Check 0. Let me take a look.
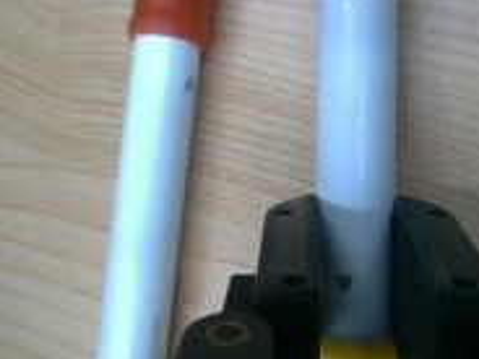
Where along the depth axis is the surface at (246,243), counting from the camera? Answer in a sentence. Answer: Seen from the camera, the surface at (246,243) lies at a depth of 126mm.
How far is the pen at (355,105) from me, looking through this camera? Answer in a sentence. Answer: The estimated depth of the pen at (355,105) from the camera is 91mm.
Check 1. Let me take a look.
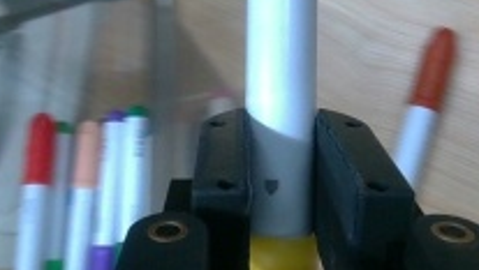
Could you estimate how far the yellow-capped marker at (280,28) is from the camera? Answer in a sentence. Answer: In this image, the depth of the yellow-capped marker at (280,28) is roughly 95mm.
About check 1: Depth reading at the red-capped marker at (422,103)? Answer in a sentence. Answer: Judging by eye, the red-capped marker at (422,103) is 260mm from the camera.
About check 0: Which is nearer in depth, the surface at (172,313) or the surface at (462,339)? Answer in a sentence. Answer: Comparing the surface at (172,313) with the surface at (462,339), the nearer to the camera is the surface at (462,339).
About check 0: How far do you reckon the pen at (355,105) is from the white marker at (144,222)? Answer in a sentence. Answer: The actual distance between the pen at (355,105) and the white marker at (144,222) is close to 54mm.
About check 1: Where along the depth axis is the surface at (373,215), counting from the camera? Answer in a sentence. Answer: The distance from the camera to the surface at (373,215) is 74mm.
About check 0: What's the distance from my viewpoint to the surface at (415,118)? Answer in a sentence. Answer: The camera is separated from the surface at (415,118) by 115mm.
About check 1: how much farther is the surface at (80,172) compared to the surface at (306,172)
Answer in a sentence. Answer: The front-to-back separation from the surface at (306,172) back to the surface at (80,172) is 221mm.
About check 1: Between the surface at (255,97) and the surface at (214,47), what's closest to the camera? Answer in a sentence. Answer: From the camera's viewpoint, the closer of the surface at (255,97) and the surface at (214,47) is the surface at (255,97).
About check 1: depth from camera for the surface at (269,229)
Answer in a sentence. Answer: Seen from the camera, the surface at (269,229) lies at a depth of 95mm.
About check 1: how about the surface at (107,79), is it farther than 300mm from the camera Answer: yes
